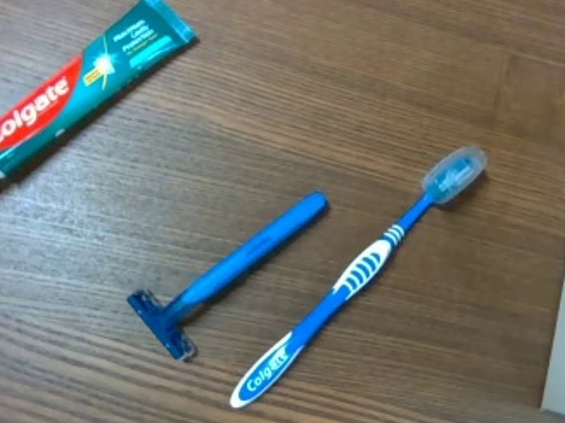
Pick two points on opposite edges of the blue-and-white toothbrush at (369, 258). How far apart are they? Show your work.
Physical size ≈ 18.6 cm
Endpoints: (230, 399), (478, 149)
Size in pixels = √((478 - 230)² + (399 - 149)²) = 352 px
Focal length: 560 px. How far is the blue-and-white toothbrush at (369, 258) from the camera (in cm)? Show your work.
Depth = focal length × physical size / size in pixels = 560 × 18.6 / 352 = 29.6 cm
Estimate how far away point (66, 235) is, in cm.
28.5
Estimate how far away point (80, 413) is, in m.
0.277
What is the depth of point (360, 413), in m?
0.300
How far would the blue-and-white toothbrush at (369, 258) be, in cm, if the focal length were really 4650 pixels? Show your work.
Depth = focal length × physical size / size in pixels = 4650 × 18.6 / 352 = 245.7 cm
